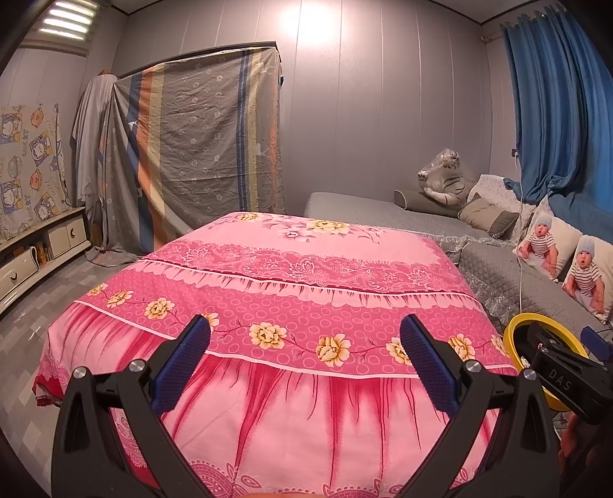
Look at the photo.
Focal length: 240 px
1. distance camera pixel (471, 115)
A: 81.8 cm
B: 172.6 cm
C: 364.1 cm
B: 172.6 cm
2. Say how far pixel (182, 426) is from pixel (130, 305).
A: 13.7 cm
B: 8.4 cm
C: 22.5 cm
C: 22.5 cm
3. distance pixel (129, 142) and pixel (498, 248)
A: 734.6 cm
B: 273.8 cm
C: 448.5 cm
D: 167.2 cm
B: 273.8 cm
